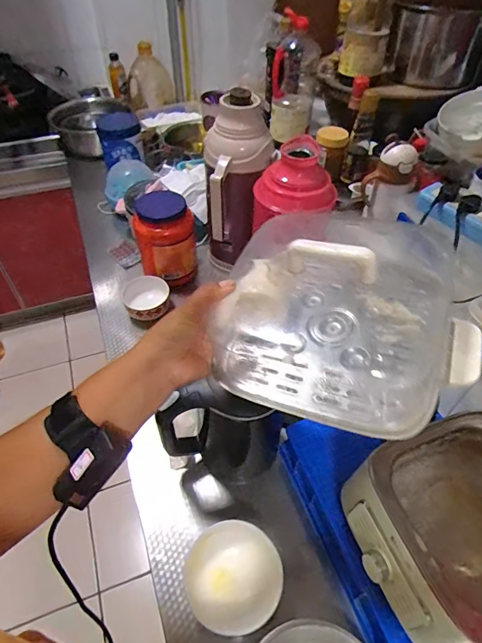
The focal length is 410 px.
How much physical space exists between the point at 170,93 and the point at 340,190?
908mm

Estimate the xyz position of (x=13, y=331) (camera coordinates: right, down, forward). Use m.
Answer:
(-1.005, 0.046, 1.799)

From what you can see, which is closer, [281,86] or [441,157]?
[441,157]

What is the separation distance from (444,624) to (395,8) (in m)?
1.048

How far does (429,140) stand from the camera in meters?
0.872

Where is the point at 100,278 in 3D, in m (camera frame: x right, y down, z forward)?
(-0.611, -0.185, 1.776)

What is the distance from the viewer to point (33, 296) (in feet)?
5.524

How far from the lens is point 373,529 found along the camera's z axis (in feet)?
1.636

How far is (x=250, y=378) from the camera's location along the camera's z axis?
41.0 centimetres

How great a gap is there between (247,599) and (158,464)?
238 millimetres

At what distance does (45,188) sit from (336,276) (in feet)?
4.338

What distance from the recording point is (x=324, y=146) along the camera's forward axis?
912 millimetres

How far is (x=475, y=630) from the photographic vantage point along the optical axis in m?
0.406

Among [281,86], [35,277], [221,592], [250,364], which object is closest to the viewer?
[250,364]

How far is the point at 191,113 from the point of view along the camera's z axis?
157.2cm

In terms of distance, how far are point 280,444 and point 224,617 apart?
0.262 m

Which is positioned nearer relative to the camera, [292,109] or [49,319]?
[292,109]

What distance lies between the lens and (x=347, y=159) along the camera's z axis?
2.960ft

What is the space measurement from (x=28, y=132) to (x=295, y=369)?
1451mm

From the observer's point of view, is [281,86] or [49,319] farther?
[49,319]

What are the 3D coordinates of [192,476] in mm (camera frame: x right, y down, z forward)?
(-81, 259, 681)

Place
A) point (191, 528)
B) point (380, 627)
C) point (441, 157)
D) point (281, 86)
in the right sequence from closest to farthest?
point (380, 627) → point (191, 528) → point (441, 157) → point (281, 86)

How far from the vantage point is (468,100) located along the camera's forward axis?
0.843 meters
